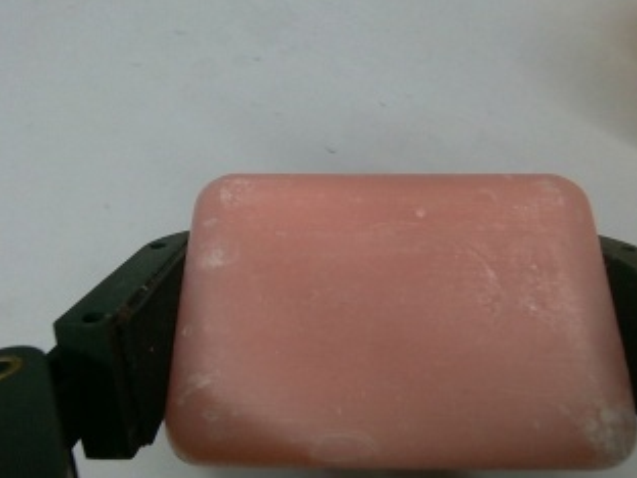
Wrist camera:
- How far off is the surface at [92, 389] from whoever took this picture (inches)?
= 2.6
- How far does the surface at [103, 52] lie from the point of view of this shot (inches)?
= 7.2
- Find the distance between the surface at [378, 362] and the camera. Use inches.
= 2.7
